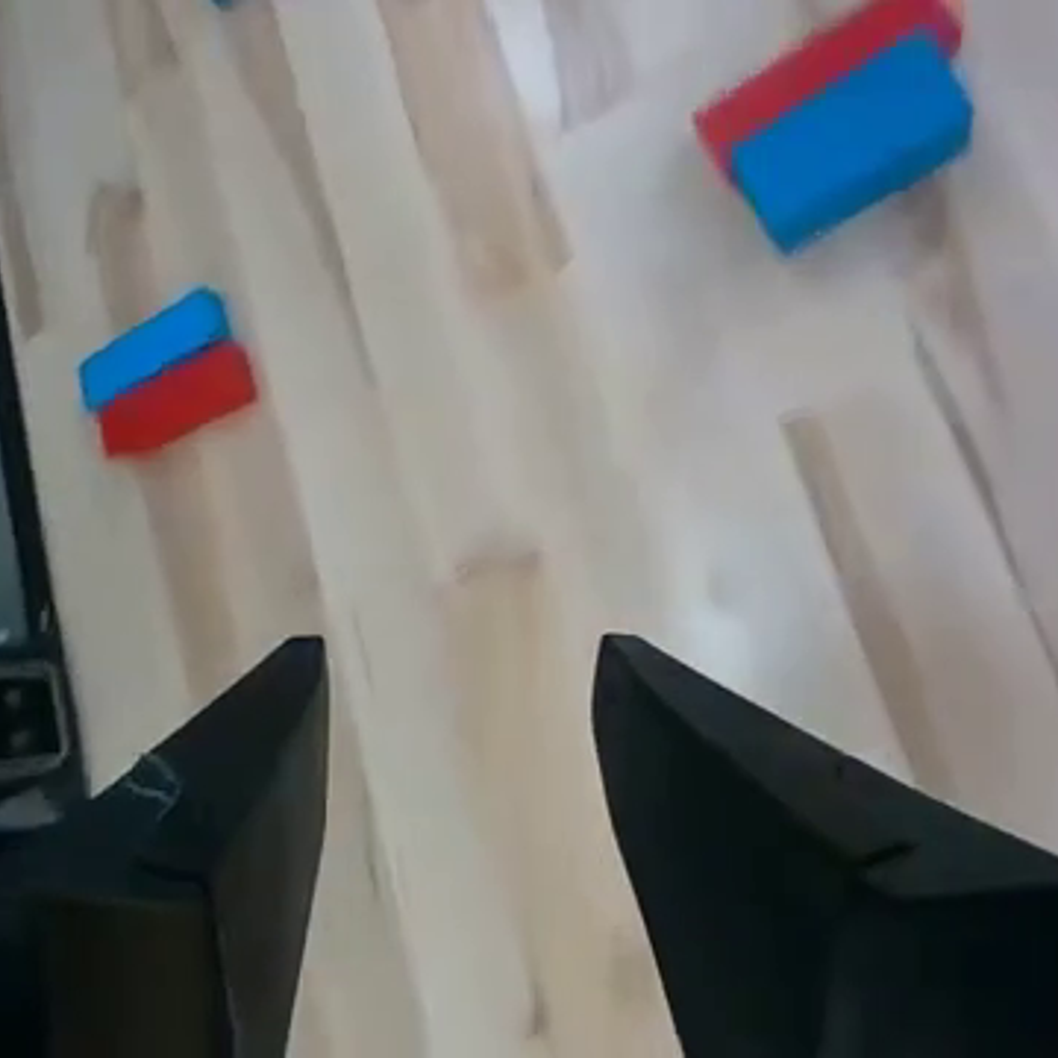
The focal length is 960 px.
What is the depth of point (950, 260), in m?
0.28
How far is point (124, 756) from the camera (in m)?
0.41
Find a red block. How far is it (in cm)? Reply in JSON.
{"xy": [198, 392], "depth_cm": 40.0}
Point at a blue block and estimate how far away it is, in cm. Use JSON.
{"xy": [856, 145], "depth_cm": 27.1}
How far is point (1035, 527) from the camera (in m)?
0.27
